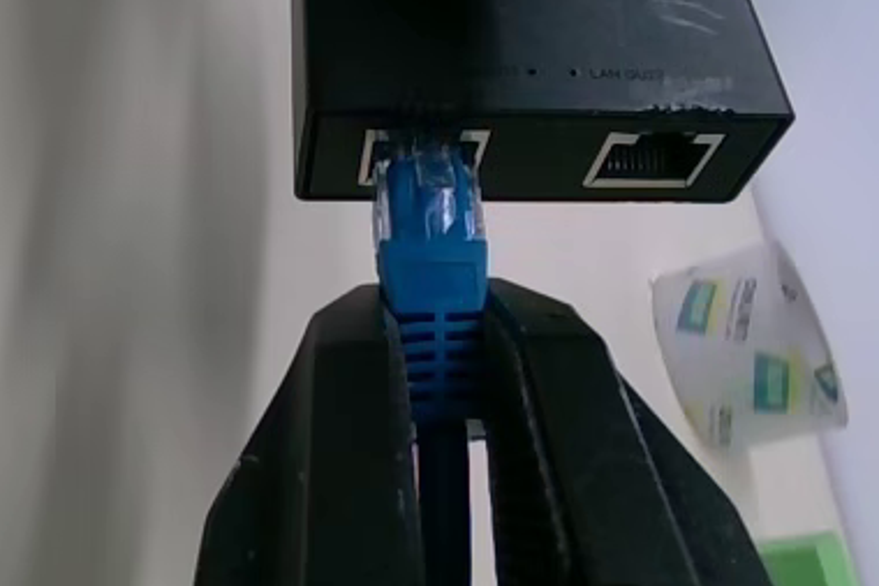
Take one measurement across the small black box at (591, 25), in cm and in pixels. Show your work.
True span ≈ 6.0 cm
Opposite edges: (293, 22), (758, 28)
Span in the image = sqrt((758 - 293)^2 + (28 - 22)^2) = 465 px
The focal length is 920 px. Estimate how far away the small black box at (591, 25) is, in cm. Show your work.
Distance from the camera = focal length * true span / span in the image = 920 * 6.0 / 465 = 11.9 cm
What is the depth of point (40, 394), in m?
0.151
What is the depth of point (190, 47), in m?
0.223
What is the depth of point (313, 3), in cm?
11.3
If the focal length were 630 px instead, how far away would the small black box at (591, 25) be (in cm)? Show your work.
Distance from the camera = focal length * true span / span in the image = 630 * 6.0 / 465 = 8.1 cm
